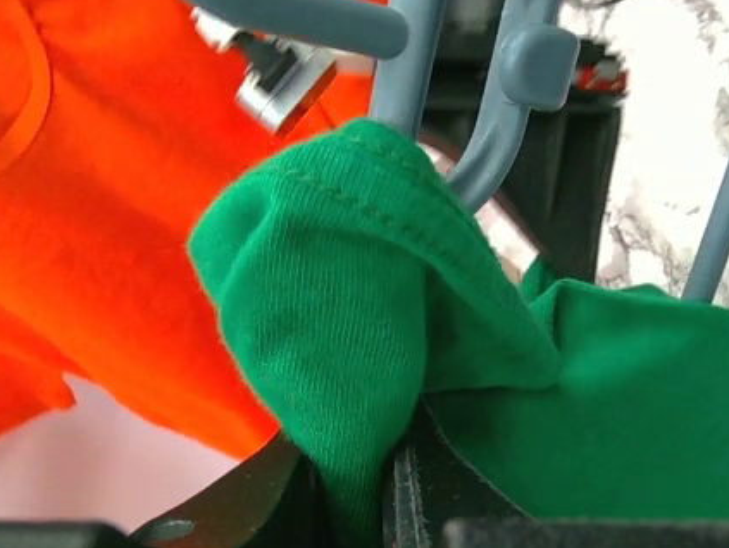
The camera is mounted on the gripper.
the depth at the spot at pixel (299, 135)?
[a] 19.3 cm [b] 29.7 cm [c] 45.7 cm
c
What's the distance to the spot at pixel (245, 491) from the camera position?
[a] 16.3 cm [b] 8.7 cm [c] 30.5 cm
b
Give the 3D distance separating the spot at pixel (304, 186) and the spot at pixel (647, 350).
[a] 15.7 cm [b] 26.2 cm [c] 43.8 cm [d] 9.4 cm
d
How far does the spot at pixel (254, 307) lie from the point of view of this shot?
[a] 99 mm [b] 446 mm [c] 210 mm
a
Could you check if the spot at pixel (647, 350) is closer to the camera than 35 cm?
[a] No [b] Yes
b
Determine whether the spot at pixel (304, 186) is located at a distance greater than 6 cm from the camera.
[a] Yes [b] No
a
